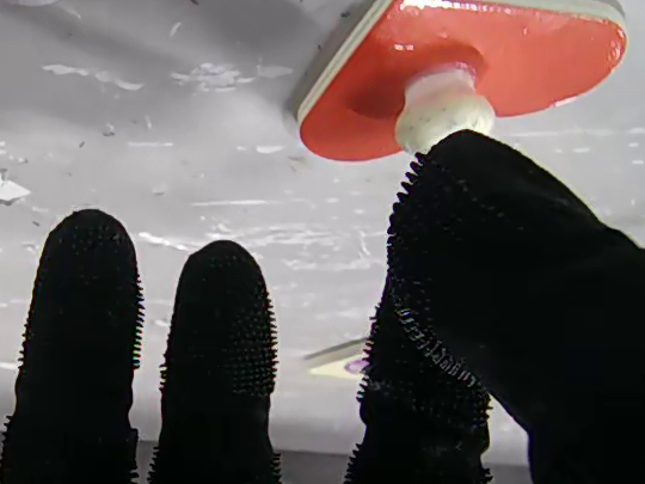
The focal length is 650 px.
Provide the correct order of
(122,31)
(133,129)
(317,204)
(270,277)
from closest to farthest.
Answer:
(122,31) → (133,129) → (317,204) → (270,277)

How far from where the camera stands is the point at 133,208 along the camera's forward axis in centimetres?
14.6

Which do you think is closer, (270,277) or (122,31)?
(122,31)

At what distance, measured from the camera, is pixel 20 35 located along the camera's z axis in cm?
9.1

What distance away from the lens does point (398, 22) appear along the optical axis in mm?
98

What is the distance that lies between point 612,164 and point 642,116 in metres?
0.017

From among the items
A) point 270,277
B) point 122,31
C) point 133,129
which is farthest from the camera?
point 270,277

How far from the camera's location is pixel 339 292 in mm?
215

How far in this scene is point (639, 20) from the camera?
11.0 cm

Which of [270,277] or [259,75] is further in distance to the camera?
[270,277]

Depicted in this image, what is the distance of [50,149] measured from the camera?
0.119 metres

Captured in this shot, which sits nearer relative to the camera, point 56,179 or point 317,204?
point 56,179

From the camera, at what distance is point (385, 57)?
0.342 ft

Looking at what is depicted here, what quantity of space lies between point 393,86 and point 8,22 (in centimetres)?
6.0

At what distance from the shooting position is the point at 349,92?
0.111m

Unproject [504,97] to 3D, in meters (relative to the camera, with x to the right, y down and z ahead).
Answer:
(0.028, -0.023, 0.118)

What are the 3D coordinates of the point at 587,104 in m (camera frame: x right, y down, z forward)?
(0.044, -0.023, 0.129)

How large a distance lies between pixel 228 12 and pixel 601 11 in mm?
52

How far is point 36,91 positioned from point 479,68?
0.070 metres

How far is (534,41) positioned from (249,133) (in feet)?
0.156

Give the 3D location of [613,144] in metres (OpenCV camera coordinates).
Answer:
(0.054, -0.018, 0.144)

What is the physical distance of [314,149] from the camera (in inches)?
4.96
